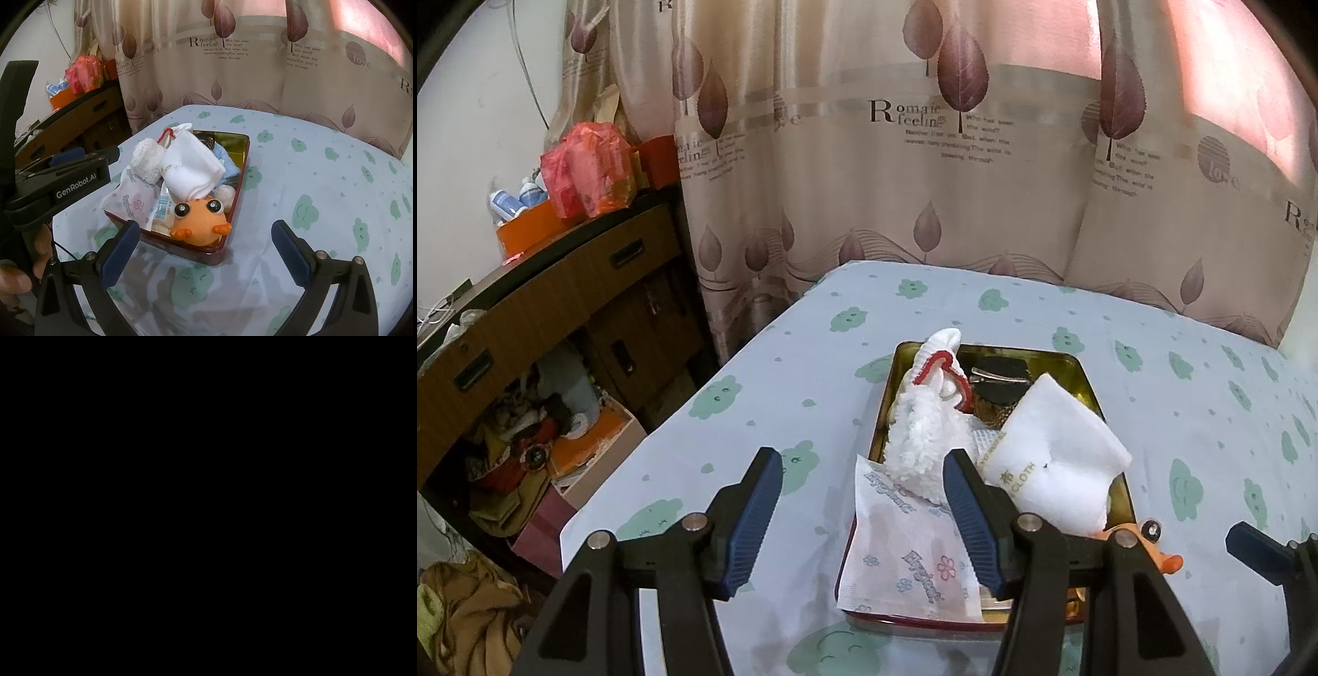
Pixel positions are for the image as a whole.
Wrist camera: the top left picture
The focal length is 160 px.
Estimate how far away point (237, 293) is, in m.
0.139
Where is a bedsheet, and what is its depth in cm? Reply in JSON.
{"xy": [322, 181], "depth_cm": 25.1}
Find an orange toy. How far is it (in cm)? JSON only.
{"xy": [198, 222], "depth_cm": 13.2}
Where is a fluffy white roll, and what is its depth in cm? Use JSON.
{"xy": [147, 161], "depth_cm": 21.8}
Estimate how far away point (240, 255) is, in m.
0.176
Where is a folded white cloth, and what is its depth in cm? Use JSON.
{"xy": [190, 168], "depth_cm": 18.5}
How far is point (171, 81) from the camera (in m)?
0.585
